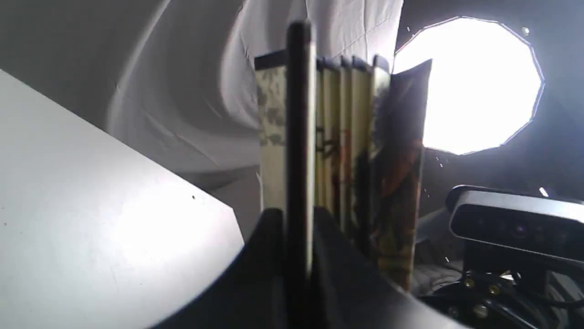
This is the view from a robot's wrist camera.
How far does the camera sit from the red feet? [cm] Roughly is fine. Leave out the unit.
Red feet not visible

How far from the camera would you say the point at (102, 237) is? [cm] Roughly is fine. Leave out the unit.
33

Check which of the bright round light and the point at (199, 167) is farther from the camera.
bright round light

Estimate how far the point at (48, 262) lies from the point at (24, 127) in the physical scene. [cm] Roughly is fine. Leave out the unit.
10

